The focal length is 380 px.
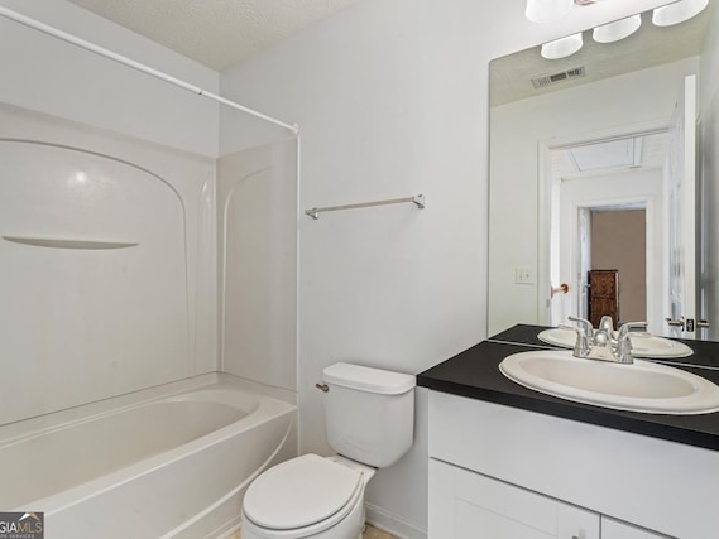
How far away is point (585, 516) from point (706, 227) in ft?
3.14

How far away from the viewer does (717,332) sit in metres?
1.12

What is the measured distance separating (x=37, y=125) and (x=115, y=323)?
1043 millimetres

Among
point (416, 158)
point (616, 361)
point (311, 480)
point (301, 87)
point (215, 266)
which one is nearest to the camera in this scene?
point (616, 361)

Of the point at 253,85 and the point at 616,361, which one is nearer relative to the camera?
the point at 616,361

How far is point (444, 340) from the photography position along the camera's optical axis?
162 cm

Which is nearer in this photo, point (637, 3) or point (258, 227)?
point (637, 3)

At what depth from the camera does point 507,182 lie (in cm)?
150

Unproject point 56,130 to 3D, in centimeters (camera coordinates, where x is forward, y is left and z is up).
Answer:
(189, 149, 69)

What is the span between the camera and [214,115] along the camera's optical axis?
102 inches

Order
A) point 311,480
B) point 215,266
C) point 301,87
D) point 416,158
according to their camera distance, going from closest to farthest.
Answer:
point 311,480 → point 416,158 → point 301,87 → point 215,266

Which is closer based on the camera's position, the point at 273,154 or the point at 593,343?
the point at 593,343

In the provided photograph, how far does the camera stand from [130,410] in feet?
6.90

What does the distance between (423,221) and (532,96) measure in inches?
25.3

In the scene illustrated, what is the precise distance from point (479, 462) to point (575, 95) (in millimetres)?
1313

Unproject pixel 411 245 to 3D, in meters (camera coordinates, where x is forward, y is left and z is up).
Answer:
(1.71, -0.24, 0.11)

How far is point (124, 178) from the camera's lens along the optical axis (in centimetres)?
216

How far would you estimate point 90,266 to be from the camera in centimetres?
203

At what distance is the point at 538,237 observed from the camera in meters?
1.46

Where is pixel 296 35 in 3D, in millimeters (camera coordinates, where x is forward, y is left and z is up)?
(2139, 357, 1322)

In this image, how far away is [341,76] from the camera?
194 centimetres

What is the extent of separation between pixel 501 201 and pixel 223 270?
185 centimetres

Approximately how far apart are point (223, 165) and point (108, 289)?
104 cm
